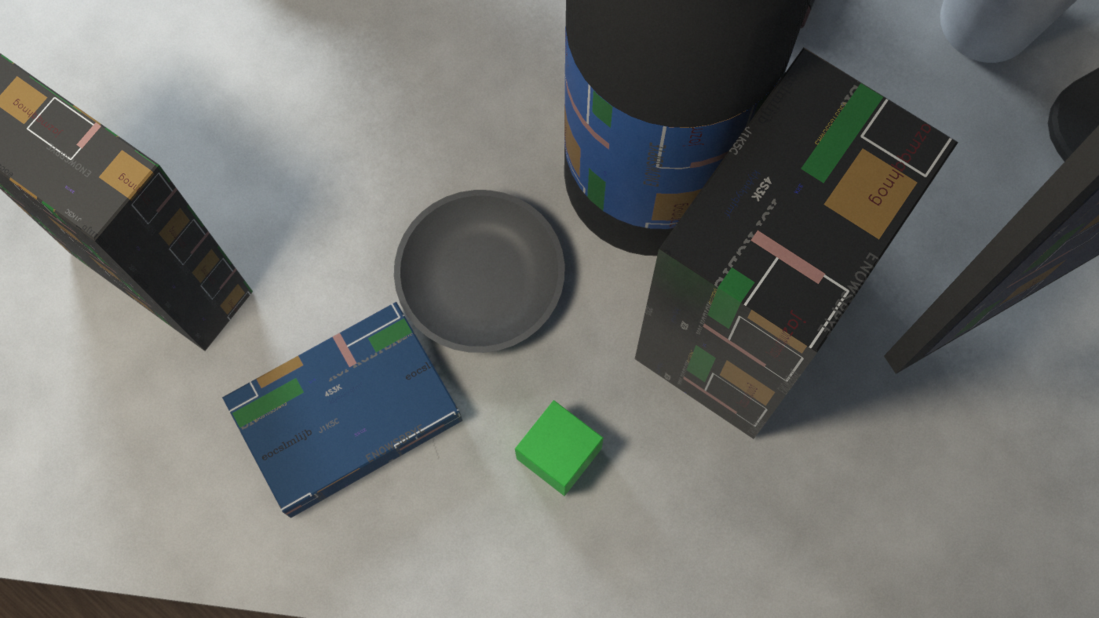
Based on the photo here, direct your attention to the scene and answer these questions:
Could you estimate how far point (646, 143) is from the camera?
540 mm

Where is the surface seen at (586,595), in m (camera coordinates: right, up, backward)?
(0.017, -0.129, -0.627)

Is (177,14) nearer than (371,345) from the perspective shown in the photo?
No

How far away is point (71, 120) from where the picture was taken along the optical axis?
51.3 cm

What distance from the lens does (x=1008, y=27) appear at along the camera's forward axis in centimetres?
65.0

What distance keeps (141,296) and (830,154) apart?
0.299 metres

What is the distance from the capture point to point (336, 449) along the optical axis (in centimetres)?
62.4

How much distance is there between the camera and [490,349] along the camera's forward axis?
2.106 feet

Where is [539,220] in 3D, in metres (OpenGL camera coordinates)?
(-0.005, 0.042, -0.659)

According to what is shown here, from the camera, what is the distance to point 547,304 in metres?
0.649

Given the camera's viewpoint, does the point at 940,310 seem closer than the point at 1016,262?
No

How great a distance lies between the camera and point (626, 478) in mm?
641

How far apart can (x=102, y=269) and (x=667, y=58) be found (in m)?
0.288

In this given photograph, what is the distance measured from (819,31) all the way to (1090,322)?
7.64 inches

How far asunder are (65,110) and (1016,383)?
0.434 m

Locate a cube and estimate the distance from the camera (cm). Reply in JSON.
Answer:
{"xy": [559, 448], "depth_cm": 61.6}

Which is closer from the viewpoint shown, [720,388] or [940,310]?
[940,310]

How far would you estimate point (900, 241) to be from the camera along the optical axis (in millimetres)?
671
